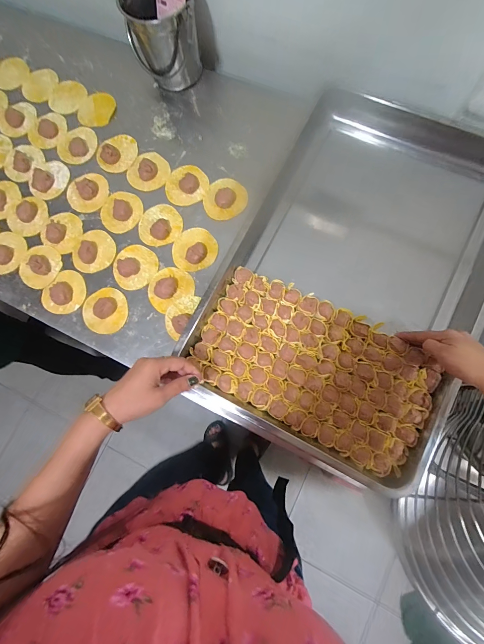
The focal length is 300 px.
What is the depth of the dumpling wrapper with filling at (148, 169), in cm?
58.2
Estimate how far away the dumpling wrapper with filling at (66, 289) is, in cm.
54.3
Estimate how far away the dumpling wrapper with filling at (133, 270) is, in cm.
54.4
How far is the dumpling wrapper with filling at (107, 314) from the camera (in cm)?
53.3
